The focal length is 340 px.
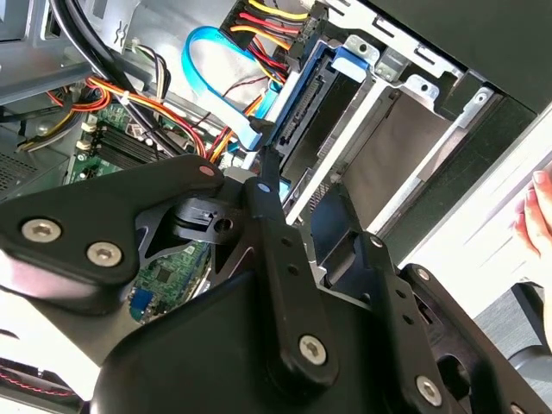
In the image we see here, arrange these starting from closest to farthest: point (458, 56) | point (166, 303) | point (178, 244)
point (178, 244) → point (458, 56) → point (166, 303)

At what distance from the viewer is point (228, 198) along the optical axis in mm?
112

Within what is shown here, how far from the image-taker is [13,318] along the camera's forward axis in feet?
0.207

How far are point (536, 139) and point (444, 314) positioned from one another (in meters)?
0.320

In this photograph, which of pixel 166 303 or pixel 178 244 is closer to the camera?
pixel 178 244

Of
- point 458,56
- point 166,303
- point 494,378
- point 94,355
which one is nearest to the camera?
point 94,355

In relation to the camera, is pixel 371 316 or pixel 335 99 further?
pixel 335 99

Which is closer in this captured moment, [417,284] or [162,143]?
[417,284]

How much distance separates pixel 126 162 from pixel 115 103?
0.058 m

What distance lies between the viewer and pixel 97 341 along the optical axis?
6.1 centimetres

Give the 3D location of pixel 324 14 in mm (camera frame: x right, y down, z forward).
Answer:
(19, -74, 132)

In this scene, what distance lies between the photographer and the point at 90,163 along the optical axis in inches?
13.75

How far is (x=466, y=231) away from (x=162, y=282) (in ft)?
1.196

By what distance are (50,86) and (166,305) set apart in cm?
29.6

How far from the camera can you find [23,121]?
0.339m

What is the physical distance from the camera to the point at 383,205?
190mm

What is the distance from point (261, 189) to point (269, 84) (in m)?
0.143

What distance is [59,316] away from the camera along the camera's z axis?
2.42 inches

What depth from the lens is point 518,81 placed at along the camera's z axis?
0.145 meters

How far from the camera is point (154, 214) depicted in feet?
0.291

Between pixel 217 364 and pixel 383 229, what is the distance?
0.486ft

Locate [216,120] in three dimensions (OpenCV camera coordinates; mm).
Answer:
(-57, -84, 336)

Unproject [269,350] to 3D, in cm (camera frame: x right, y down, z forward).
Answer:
(-0.1, 2.8, 6.5)
